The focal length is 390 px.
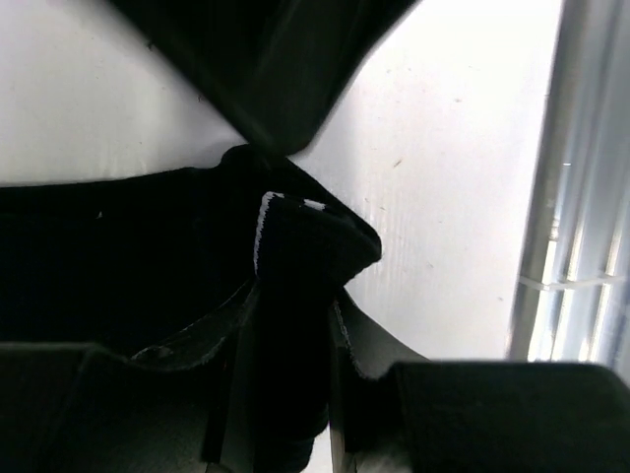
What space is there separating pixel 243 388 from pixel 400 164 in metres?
0.11

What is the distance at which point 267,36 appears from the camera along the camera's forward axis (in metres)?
0.06

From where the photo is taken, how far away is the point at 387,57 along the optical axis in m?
0.15

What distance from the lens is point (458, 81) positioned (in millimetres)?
164

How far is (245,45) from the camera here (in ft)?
0.21

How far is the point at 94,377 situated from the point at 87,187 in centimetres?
10.8

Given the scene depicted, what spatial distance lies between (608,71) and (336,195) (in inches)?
6.02

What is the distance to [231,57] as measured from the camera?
0.214ft

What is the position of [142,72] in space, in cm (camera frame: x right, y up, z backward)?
(-5.7, 5.6, -12.7)

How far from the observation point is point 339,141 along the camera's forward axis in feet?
0.50

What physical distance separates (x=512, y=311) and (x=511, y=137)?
0.09 m

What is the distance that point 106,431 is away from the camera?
0.04 metres

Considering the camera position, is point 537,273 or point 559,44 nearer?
point 559,44

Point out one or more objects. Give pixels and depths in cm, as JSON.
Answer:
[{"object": "black sock", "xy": [306, 244], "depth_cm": 12.2}]

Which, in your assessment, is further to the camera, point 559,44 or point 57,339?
point 559,44

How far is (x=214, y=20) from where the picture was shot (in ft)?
0.20

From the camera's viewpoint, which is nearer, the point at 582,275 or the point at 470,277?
the point at 470,277

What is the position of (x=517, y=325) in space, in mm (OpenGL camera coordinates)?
(108, -46, -203)
